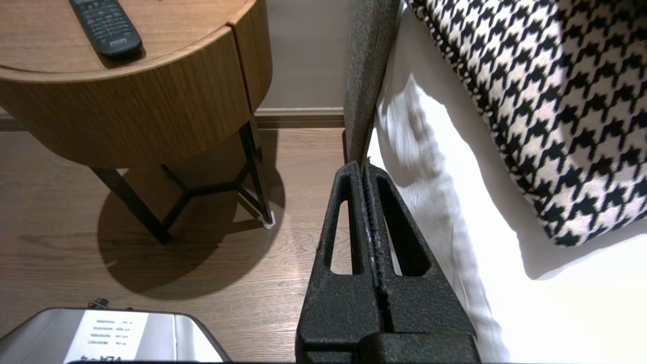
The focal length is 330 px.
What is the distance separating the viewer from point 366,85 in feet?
2.062

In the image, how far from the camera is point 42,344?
553mm

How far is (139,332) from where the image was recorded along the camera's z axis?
0.558m

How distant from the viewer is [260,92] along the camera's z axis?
569 millimetres

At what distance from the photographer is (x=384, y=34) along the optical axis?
1.697 feet

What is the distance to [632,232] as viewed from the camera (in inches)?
9.25

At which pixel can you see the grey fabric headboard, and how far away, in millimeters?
[364,76], 610 millimeters

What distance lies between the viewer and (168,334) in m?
0.557

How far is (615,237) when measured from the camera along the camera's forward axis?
23.9cm
